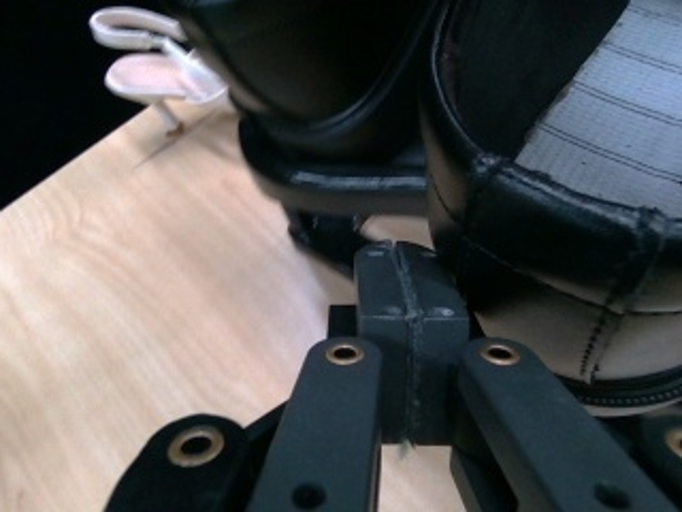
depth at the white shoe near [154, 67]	38.6 cm.
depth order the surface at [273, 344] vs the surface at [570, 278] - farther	The surface at [273, 344].
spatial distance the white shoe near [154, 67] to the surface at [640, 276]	41.0 cm.
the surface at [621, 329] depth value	7.3 cm.
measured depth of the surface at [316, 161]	20.0 cm.
